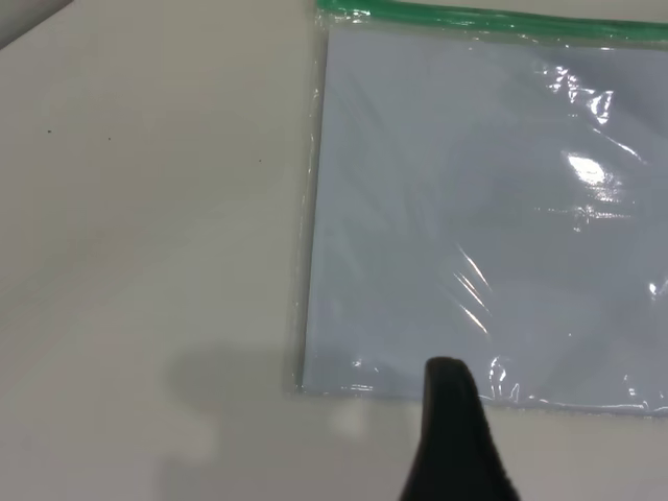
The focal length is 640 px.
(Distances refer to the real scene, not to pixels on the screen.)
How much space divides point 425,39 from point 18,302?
0.280m

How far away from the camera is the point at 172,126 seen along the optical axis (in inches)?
14.64

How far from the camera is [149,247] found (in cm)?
35.8

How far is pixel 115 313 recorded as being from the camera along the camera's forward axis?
1.146ft

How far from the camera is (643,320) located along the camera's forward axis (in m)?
0.373

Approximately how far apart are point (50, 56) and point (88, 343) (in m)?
0.168

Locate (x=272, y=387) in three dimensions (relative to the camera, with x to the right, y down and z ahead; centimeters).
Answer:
(-3.7, 7.1, 35.0)

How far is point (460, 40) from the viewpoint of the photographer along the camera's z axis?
39.8cm

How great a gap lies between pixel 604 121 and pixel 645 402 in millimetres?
168

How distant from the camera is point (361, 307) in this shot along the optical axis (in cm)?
36.2

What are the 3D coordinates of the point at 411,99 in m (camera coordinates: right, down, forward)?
(0.043, -0.096, 0.388)

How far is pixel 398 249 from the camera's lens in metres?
0.369

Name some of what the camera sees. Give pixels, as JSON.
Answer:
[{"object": "zipper", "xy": [491, 16]}]

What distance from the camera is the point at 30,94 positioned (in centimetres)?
36.8

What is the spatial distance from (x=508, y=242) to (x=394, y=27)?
0.150 metres
